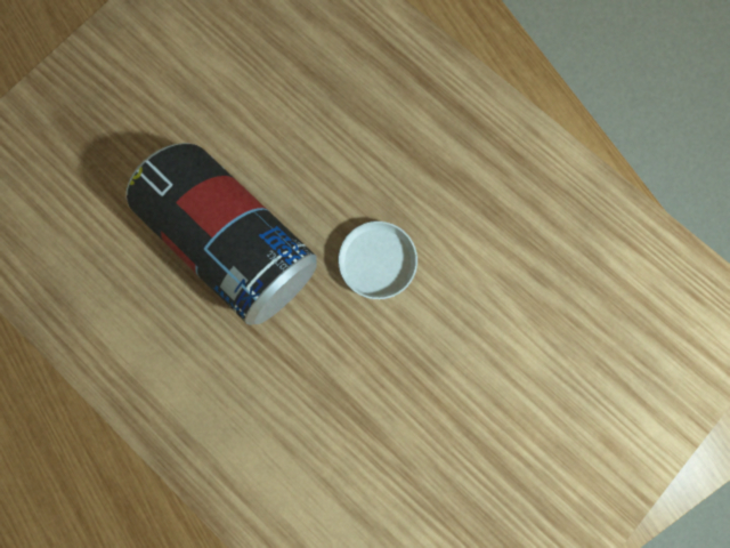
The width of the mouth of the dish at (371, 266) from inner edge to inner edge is 6 cm.
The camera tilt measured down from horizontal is 83 deg.
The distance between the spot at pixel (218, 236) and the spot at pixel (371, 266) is 11 cm.
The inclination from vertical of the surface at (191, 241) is 62 deg.
